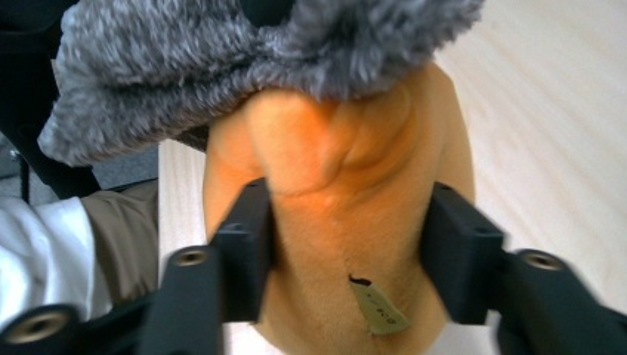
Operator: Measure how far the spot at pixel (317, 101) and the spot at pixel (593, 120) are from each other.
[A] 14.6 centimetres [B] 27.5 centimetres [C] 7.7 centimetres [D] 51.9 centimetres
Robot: B
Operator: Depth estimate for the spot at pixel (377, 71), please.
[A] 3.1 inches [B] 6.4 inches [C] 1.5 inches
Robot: A
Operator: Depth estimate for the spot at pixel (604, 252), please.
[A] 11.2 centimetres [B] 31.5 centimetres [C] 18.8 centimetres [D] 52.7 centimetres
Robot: C
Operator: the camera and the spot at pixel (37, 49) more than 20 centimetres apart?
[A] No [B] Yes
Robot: B
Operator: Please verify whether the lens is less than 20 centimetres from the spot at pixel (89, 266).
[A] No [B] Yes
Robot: A
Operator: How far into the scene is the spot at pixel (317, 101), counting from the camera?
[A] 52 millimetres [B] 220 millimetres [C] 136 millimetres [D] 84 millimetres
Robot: D
